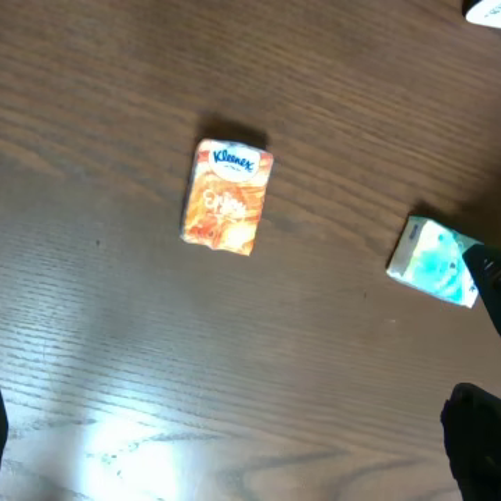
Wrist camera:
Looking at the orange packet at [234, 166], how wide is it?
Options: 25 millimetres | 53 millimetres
53 millimetres
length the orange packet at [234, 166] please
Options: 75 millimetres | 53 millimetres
75 millimetres
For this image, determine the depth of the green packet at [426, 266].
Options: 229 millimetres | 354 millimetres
354 millimetres
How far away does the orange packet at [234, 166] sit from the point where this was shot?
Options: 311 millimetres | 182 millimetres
311 millimetres
